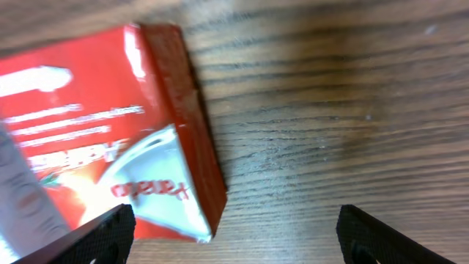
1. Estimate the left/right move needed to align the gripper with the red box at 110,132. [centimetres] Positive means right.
-4.6
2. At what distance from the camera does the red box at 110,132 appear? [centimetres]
8.9
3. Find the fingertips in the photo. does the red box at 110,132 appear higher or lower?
higher
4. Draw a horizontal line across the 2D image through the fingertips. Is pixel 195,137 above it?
yes
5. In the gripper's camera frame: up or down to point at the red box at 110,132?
up
